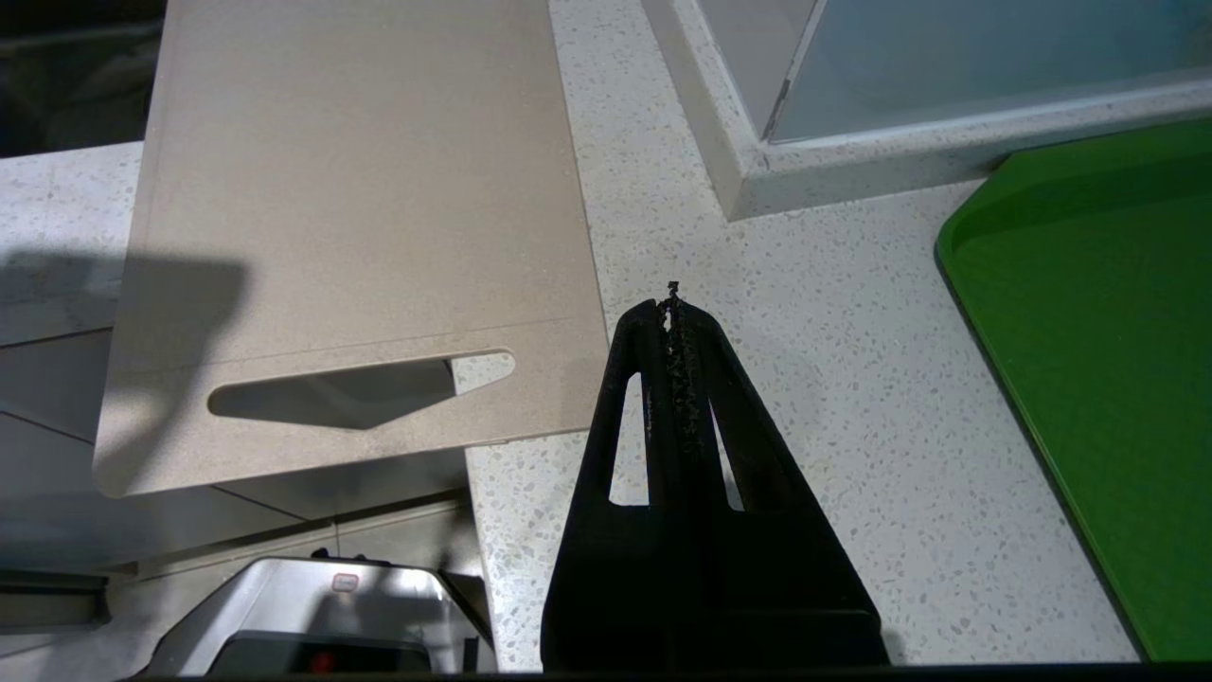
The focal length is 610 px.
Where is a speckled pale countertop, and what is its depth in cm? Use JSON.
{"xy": [853, 399], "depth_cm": 30.3}
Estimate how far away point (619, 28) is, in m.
0.39
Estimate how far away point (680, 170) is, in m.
0.35
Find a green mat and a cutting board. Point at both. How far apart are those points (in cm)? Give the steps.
Green mat: pixel (1099, 331), depth ~ 32.8 cm
Cutting board: pixel (361, 190), depth ~ 33.8 cm
Offset across the image ~ 41.8 cm
Depth offset = 33.8 - 32.8 = 1.0 cm
Straight-line distance = sqrt(offset across the image**2 + depth offset**2) = sqrt(41.8**2 + 1.0**2) = 41.8 cm
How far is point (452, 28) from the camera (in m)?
0.38
